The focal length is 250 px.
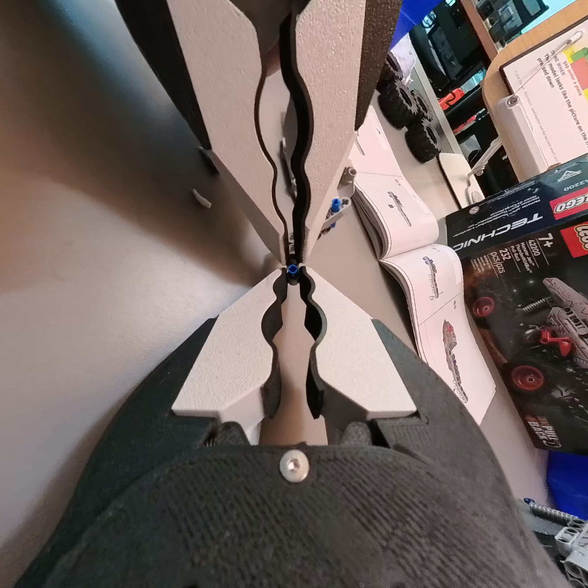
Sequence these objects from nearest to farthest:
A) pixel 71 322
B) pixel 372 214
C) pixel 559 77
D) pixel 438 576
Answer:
pixel 438 576 → pixel 71 322 → pixel 372 214 → pixel 559 77

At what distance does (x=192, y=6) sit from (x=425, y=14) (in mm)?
478

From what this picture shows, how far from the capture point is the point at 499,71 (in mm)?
324

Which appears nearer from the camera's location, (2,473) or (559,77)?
(2,473)

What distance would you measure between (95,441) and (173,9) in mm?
146

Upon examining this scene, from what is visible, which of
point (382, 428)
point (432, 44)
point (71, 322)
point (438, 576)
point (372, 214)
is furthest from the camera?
point (432, 44)

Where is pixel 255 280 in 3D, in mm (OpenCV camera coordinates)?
(-23, -8, 151)

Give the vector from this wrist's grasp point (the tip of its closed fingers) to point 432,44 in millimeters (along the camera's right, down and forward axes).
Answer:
(981, -1754, 1598)

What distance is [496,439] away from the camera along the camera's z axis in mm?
266

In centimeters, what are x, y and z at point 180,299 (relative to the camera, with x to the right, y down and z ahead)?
(-5.7, 0.3, 12.3)

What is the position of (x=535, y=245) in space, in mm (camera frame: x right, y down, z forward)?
(251, -51, 256)

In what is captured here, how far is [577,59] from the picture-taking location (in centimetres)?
29.4

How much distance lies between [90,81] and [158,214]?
76mm

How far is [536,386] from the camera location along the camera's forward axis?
294 mm

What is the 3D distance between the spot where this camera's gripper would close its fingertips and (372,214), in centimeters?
11.6

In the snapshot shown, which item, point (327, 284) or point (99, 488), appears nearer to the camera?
point (99, 488)

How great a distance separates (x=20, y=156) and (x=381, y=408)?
0.166m

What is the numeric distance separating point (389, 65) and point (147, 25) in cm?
37.9

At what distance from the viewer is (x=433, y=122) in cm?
46.6

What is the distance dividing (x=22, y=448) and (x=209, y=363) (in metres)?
0.071

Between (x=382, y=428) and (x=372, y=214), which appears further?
(x=372, y=214)

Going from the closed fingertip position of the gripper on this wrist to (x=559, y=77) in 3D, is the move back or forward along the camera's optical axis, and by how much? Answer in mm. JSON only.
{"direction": "forward", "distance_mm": 147}

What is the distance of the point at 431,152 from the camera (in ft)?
1.149

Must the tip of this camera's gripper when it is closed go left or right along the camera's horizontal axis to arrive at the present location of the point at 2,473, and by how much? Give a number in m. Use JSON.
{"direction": "left", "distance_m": 0.092}

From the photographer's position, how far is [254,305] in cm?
10.1

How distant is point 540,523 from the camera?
0.186 metres

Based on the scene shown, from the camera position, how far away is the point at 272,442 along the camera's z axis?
0.425 feet
